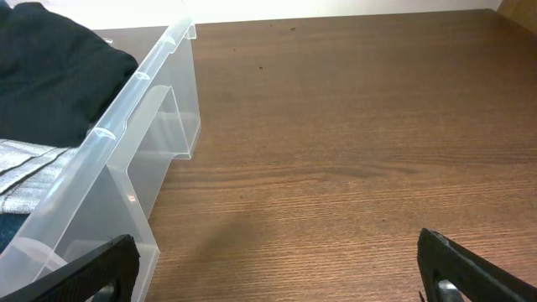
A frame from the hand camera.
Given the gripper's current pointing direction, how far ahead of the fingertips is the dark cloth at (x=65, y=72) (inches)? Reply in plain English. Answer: Along the tool axis, the dark cloth at (x=65, y=72) sits beyond the tool tip by 5.8 in.
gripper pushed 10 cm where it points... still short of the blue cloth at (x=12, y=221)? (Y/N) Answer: N.
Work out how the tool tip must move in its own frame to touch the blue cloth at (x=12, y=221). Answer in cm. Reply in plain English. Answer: The hand-frame displacement from the fingertips to the blue cloth at (x=12, y=221) is 15.8 cm to the left, 3.9 cm down and 6.1 cm forward.
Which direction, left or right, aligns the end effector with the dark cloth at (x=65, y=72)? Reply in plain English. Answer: To center on the dark cloth at (x=65, y=72), the arm must translate left.
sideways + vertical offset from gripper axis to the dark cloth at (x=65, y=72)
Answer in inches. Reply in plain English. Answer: The sideways and vertical offset from the gripper's axis to the dark cloth at (x=65, y=72) is 6.3 in to the left and 1.5 in up.
